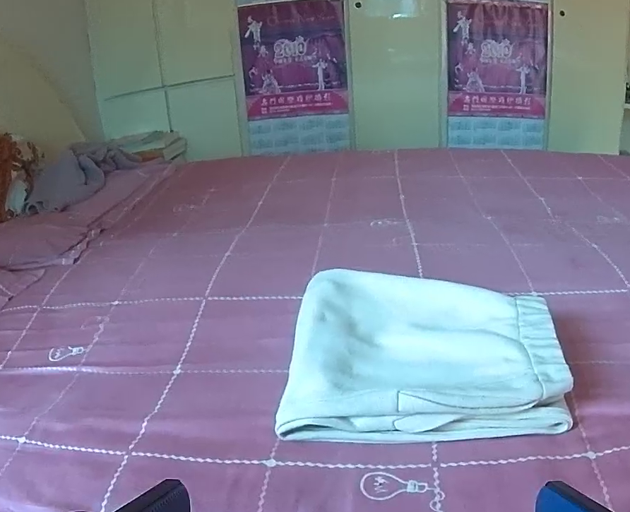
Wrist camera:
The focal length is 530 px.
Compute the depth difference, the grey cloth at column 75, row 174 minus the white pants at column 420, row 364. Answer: 778 mm
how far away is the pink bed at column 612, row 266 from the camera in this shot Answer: 720 mm
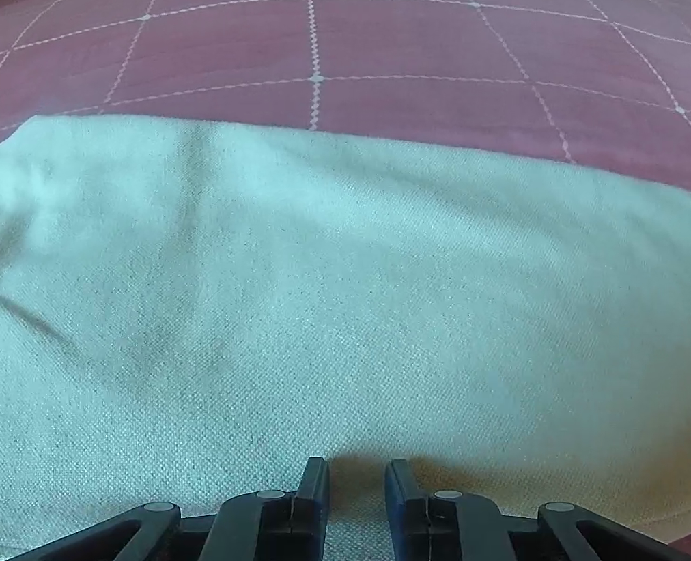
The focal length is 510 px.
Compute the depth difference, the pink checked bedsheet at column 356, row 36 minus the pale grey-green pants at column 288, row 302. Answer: 175 mm
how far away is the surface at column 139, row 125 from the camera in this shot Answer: 255 mm
